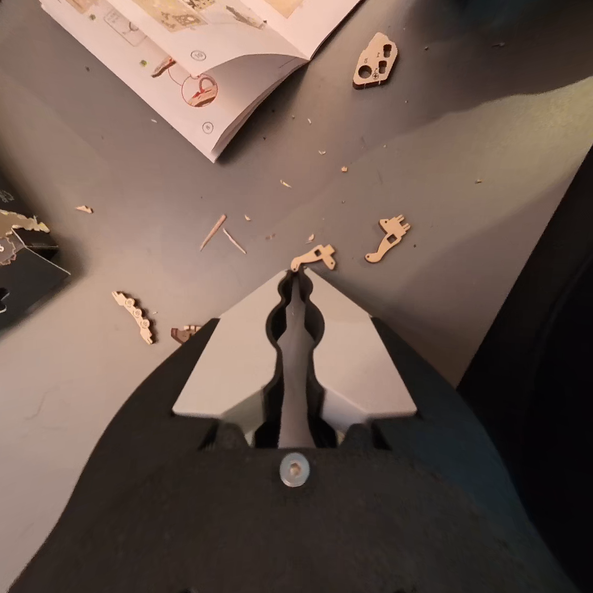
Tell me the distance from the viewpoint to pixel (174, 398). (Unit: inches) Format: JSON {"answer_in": 2.6}
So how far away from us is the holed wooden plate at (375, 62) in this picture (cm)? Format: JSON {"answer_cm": 14.7}
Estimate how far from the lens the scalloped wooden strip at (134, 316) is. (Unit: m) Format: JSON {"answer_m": 0.159}
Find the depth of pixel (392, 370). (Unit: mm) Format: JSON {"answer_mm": 74}
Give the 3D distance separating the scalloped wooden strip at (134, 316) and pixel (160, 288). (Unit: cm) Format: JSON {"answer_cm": 2.3}
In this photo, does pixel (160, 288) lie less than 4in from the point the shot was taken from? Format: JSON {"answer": false}
